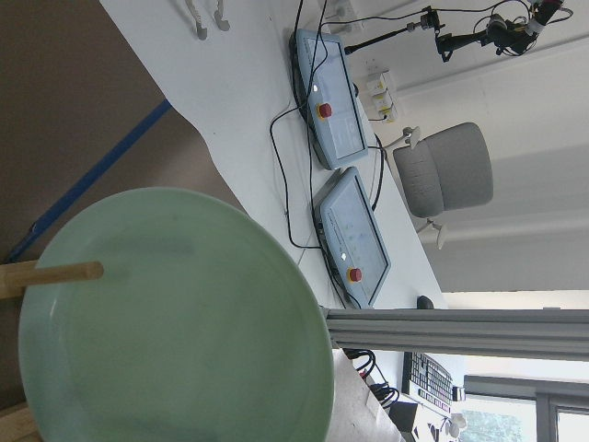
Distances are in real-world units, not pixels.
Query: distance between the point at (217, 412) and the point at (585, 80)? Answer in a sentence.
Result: It's about 242 cm.
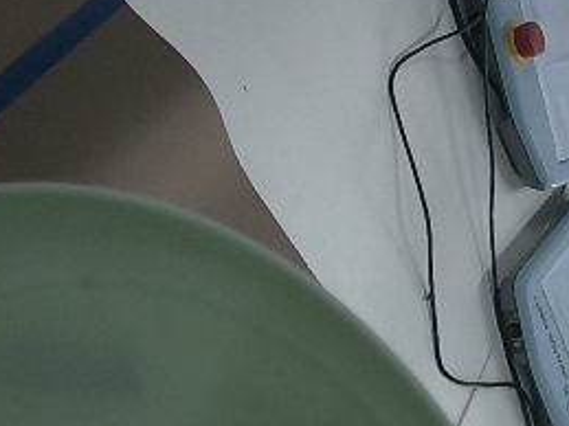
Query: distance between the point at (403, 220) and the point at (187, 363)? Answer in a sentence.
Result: It's about 56 cm.
